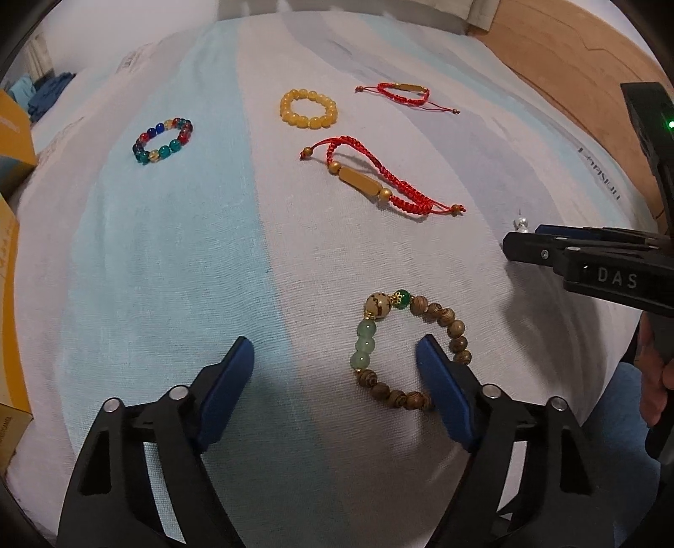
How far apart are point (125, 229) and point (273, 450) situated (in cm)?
15.1

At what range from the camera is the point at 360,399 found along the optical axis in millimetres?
99

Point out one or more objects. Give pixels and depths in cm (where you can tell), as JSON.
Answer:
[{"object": "striped bedspread", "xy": [169, 253], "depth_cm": 11.9}, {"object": "multicolour bead bracelet", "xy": [164, 140]}, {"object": "yellow bead bracelet", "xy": [308, 108]}, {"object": "gold tube", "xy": [370, 181], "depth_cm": 14.5}, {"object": "earring", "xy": [521, 221], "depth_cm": 16.4}]

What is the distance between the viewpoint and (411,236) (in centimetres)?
14.2

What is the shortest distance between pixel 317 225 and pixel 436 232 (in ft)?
0.23

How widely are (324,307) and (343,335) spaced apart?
1.6 centimetres

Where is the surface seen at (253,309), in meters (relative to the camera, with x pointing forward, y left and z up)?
(0.112, 0.037, -0.015)

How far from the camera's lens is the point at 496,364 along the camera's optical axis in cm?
11.3

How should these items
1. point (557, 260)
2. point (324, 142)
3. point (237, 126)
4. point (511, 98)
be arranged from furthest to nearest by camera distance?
1. point (511, 98)
2. point (237, 126)
3. point (324, 142)
4. point (557, 260)

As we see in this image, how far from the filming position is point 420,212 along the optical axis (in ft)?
0.47

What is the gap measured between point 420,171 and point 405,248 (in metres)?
0.07

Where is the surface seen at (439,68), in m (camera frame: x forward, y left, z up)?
(0.418, -0.242, 0.481)

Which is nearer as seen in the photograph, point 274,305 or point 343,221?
point 274,305

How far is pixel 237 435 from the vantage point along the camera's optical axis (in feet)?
0.28

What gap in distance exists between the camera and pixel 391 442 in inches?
3.59

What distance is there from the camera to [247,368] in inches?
3.79

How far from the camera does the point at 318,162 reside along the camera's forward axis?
161mm
